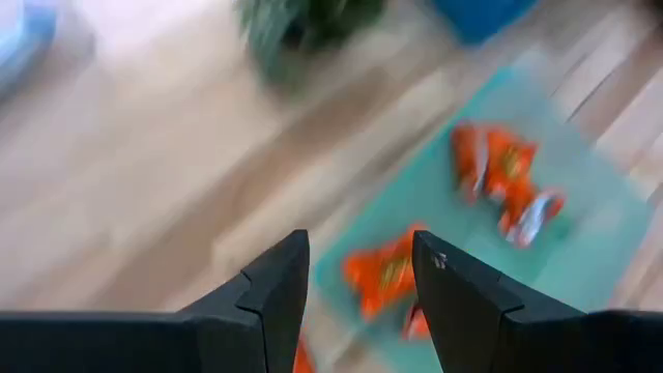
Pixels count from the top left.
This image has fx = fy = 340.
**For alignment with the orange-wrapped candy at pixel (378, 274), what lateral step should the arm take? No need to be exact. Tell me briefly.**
Probably 1 inch to the right.

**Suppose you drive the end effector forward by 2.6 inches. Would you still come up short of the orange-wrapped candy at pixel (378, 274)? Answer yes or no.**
Yes

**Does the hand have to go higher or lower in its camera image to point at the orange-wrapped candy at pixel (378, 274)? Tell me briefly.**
Down, as the camera sees it.

